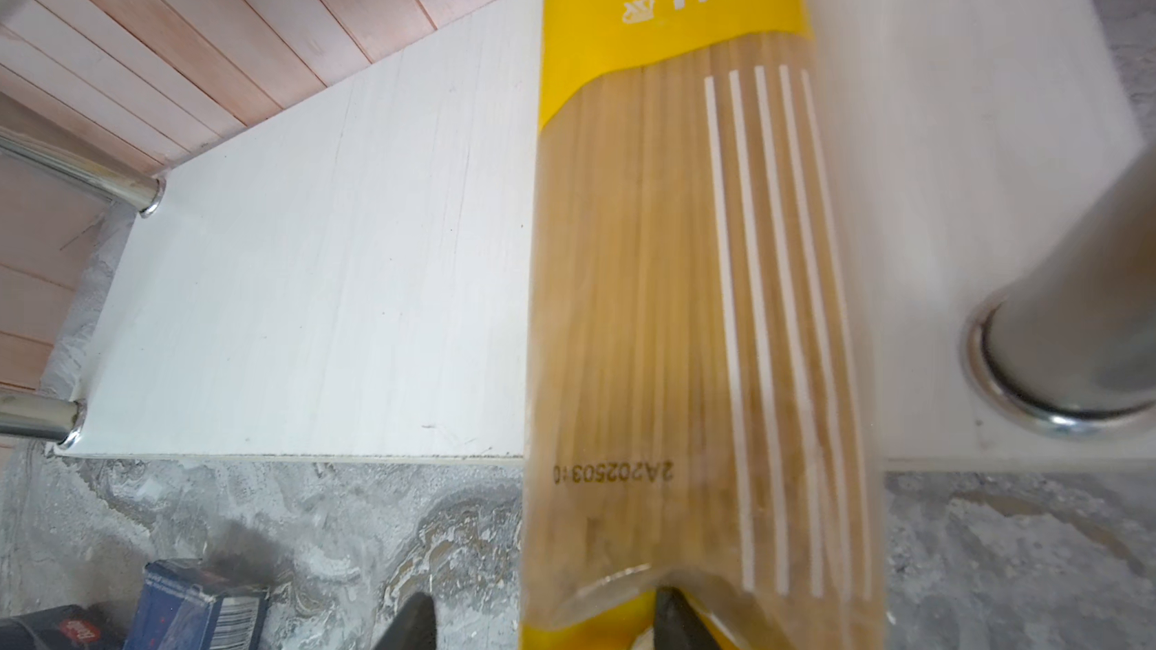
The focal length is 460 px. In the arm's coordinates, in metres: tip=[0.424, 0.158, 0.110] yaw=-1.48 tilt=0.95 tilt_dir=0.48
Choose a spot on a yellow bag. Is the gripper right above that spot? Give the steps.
Yellow bag: pixel (686, 307)
Going straight down, the gripper lands at: (544, 614)
Error right in the picture ≈ 0.037 m
Error up in the picture ≈ 0.056 m
Picture right, in the arm's axes = (cos(yaw), sin(yaw)) = (cos(-1.48), sin(-1.48)) = (0.091, -0.996)
Picture up, in the arm's axes = (-sin(yaw), cos(yaw)) = (0.996, 0.091)
Move = error right × picture right + error up × picture up = 0.037 × (0.091, -0.996) + 0.056 × (0.996, 0.091) = (0.059, -0.032) m
Goal = tip + move = (0.424, 0.158) + (0.059, -0.032) = (0.483, 0.126) m
Length of the move = √(0.059² + (-0.032)²) = 0.067 m
Lined up (within 0.02 m)? 0.067 ≥ 0.02, so no
